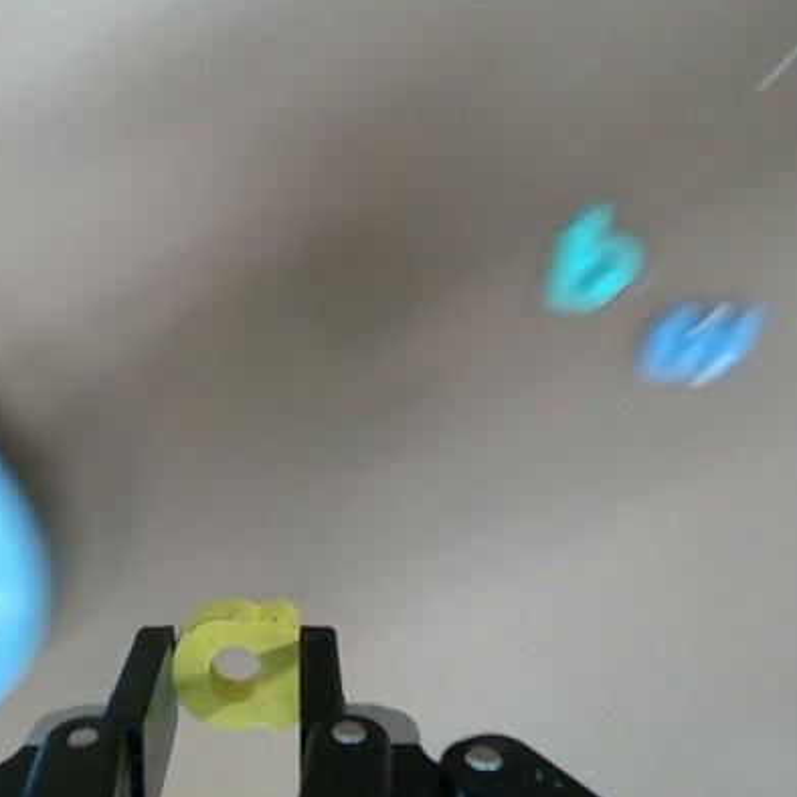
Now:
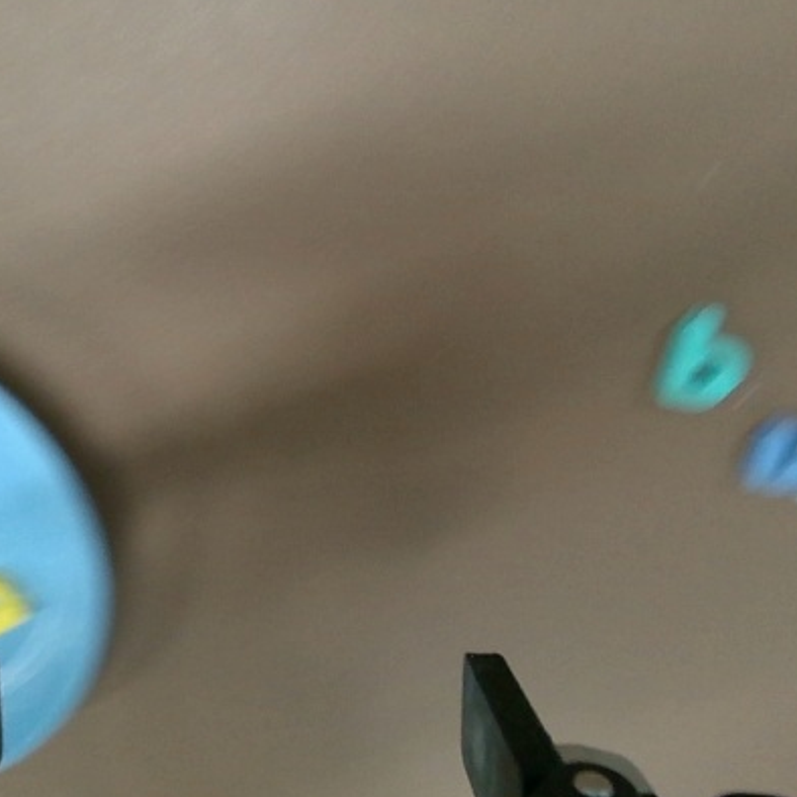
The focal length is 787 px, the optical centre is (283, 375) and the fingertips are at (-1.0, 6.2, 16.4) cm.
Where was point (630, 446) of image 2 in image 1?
[525, 353]
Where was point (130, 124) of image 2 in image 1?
out of view
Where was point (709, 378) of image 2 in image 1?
[598, 278]
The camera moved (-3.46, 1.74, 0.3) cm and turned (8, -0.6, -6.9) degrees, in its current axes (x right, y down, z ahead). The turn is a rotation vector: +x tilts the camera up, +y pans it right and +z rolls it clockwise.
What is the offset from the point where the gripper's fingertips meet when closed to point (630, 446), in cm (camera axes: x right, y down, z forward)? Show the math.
Match in image 1: (525, 353)
Lens distortion: small
With the camera's turn undone = (525, 353) rotated by (-8, 0.6, 6.9) degrees = (530, 493)
Disparity in x = 530 - 630 = -100 px
Pixels from centre = 530 - 283 = 247 px
Depth = (focal length × move right - pixels from centre × move ahead) / disparity = (787 × (-3.46) - 247 × 0.3) / (-100) = (-2723.02 - 74.1) / (-100) = -2797.12 / (-100) = 28.0 cm
Right of the camera = (x - centre x) × depth / focal length = (630 - 283) × 28.0 / 787 = 12.3 cm
Down from the camera = (y - centre y) × depth / focal length = (446 - 375) × 28.0 / 787 = 2.5 cm
Offset = (right, down, depth) - fingertips = (12.3, 2.5, 28.0) - (-1.0, 6.2, 16.4) = (13.3, -3.7, 11.6) cm
Between the fingers? no
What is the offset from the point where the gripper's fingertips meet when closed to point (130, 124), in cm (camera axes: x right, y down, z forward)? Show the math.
Match in image 1: out of view, so can't triangulate
Estimated depth ≈ 24.6 cm
Right of the camera = (x - centre x) × depth / focal length = (130 - 283) × 24.6 / 787 = -4.8 cm
Down from the camera = (y - centre y) × depth / focal length = (124 - 375) × 24.6 / 787 = -7.8 cm
Offset = (right, down, depth) - fingertips = (-4.8, -7.8, 24.6) - (-1.0, 6.2, 16.4) = (-3.8, -14.0, 8.2) cm
Between the fingers? no
